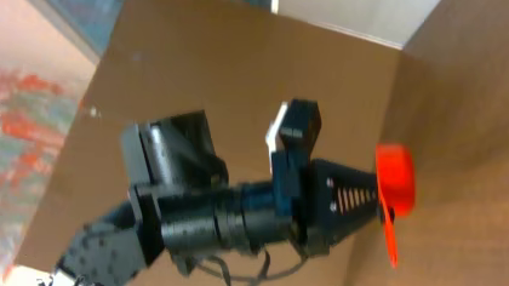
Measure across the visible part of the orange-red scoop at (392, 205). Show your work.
Actual size ≈ 2.2 cm
Opposite edges: (382, 205), (412, 205)
Apparent size = 412 − 382 = 30 px
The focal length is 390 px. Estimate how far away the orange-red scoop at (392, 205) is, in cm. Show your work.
Distance from the camera = focal length × actual size / apparent size = 390 × 2.2 / 30 = 28.6 cm
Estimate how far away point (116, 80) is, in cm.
101.6
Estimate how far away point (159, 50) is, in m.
1.04
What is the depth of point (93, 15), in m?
2.02
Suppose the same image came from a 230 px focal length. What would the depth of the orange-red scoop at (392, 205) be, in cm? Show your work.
Distance from the camera = focal length × actual size / apparent size = 230 × 2.2 / 30 = 16.9 cm
